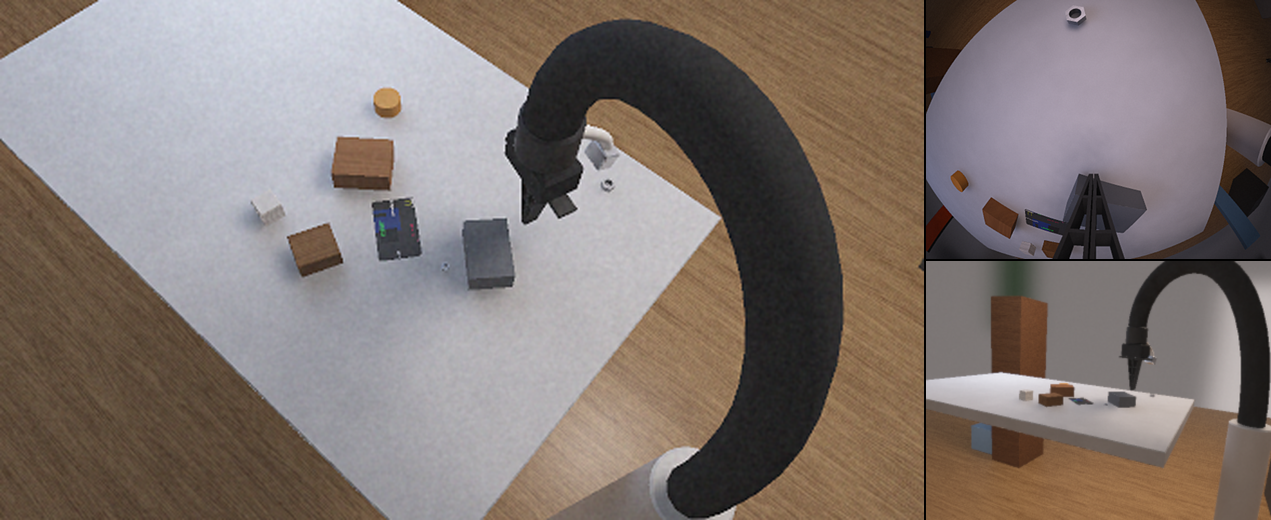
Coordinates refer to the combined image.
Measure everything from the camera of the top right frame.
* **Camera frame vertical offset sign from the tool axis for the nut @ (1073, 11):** up
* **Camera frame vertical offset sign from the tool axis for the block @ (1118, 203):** down
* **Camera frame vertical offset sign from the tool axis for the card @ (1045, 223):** down
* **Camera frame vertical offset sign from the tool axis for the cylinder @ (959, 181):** down
